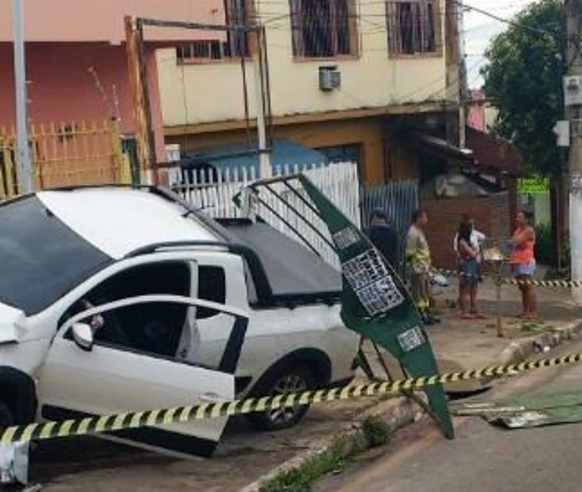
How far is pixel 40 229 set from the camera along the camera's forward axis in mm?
7029

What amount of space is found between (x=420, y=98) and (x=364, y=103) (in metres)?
1.87

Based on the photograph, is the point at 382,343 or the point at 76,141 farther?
the point at 76,141

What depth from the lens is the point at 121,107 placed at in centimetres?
1398

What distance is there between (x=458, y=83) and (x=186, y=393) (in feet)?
59.7

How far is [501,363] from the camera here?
451 inches

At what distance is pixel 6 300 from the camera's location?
20.6ft

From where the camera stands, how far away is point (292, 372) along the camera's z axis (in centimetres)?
774

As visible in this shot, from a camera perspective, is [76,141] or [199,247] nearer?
[199,247]

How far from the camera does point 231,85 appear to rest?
18351 millimetres

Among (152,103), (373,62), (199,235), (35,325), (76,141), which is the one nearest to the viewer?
(35,325)

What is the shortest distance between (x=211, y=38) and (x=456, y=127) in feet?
33.4

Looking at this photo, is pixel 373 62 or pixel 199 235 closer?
pixel 199 235

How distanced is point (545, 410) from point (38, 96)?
25.7 feet

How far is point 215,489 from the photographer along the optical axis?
6434 millimetres

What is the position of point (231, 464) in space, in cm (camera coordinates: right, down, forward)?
(-41, 148, 701)

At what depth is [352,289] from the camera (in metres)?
7.42

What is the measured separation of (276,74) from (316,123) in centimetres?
156

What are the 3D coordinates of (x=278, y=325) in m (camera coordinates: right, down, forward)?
(-0.09, 0.58, 7.55)

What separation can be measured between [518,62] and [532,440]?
42.6 feet

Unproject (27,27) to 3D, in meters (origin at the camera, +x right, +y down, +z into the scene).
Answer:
(-3.06, -2.53, 11.66)

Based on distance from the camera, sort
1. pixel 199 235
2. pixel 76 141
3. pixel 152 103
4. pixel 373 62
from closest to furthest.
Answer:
pixel 199 235
pixel 76 141
pixel 152 103
pixel 373 62

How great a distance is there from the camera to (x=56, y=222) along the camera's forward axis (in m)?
7.09
